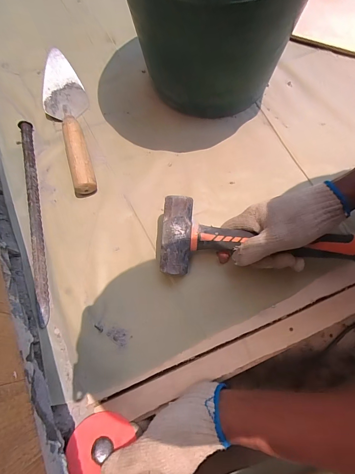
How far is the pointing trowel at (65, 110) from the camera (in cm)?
46.3
